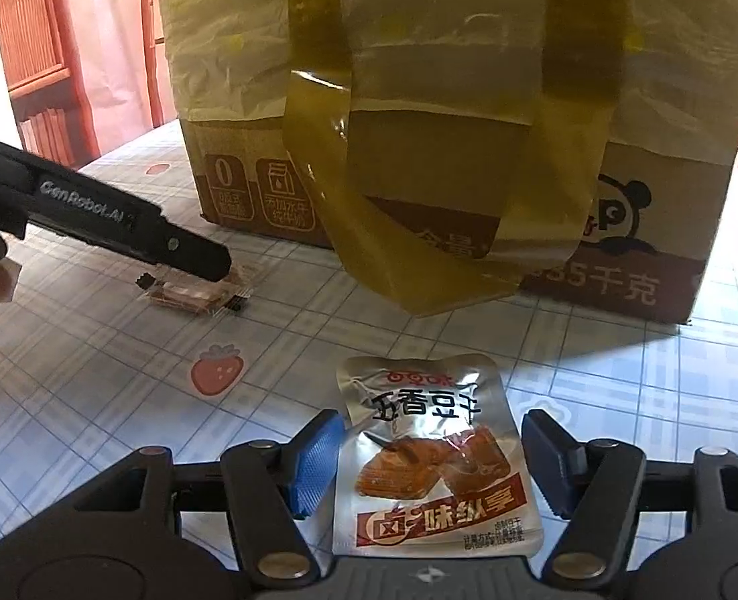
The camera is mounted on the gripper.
does the camera sit more than 320 millimetres from the spot at (125, 72) yep
Measure the spot at (501, 537) to the spot at (273, 350), straight line. Give it in mm. roughly 129 millimetres
Distance to the spot at (97, 118) exceeds distance to the spot at (273, 350) by how much? Give it in mm. roughly 447 millimetres
From the camera's viewpoint, is the spot at (501, 537) closer in than the spot at (444, 26)? yep
Which is the closer of the two, the spot at (330, 106) or the spot at (694, 218)? the spot at (694, 218)
how far between the spot at (97, 118) and the spot at (694, 218)
Give it in mm. roughly 783 millimetres
